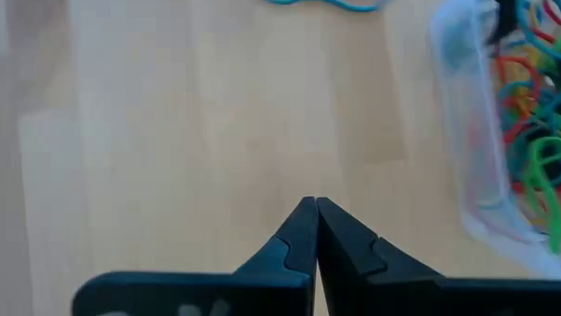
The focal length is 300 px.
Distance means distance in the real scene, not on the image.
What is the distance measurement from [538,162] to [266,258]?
221 mm

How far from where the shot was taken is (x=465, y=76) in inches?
8.44

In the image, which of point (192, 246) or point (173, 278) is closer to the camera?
point (173, 278)

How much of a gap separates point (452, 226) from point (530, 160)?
6.9cm

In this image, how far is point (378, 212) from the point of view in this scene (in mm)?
211

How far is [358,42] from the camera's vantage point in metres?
0.219

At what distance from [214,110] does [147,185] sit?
0.238 ft

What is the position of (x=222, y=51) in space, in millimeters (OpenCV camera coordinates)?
(-43, -78, 221)

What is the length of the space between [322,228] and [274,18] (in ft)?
0.606

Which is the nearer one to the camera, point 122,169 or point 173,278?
point 173,278

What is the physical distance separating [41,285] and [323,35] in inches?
10.78

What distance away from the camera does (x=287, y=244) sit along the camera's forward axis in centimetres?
6.9

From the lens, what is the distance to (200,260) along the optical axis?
8.37 inches

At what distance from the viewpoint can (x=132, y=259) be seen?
0.214 meters

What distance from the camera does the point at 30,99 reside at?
22.3 cm

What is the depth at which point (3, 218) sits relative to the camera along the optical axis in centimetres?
21.8

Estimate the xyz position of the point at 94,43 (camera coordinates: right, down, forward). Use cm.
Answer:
(-14.0, -8.6, 22.4)

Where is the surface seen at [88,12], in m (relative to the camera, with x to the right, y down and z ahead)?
(-0.146, -0.110, 0.226)

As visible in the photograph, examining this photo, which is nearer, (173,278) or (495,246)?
(173,278)

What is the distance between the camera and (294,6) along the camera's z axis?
0.222m

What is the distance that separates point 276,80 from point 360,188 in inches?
3.85
